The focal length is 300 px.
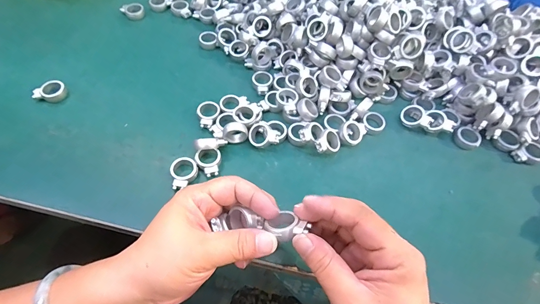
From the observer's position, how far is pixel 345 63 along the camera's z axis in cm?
36.3

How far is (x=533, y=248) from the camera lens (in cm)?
28.7

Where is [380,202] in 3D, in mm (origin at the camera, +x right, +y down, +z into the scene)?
(111, 50, 306)

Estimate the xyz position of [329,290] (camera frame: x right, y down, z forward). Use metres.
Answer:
(0.037, 0.088, 0.192)

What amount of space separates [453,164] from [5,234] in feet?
3.773

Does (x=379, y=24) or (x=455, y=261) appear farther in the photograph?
(x=379, y=24)

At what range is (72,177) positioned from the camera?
293 millimetres

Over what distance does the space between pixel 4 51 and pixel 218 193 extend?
368 millimetres

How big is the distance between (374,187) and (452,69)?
0.170 meters

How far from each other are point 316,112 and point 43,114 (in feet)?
0.995

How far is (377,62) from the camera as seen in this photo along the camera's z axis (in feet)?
1.141

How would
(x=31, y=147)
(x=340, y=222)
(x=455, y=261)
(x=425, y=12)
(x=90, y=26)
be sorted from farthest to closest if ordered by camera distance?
1. (x=90, y=26)
2. (x=425, y=12)
3. (x=31, y=147)
4. (x=455, y=261)
5. (x=340, y=222)

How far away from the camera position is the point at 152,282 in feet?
0.644

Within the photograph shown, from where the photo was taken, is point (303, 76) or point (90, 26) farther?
point (90, 26)

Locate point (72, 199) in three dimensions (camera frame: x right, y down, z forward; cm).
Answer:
(-18.6, 4.5, 28.2)

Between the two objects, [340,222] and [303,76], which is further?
[303,76]

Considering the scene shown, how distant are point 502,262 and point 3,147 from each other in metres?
0.498

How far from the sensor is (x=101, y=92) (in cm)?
35.4

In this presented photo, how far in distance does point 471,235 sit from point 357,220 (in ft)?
0.567

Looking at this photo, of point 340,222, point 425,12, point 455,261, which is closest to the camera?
point 340,222

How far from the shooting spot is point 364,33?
1.184ft

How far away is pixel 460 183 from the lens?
0.320m

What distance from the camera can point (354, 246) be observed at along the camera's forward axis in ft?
0.727
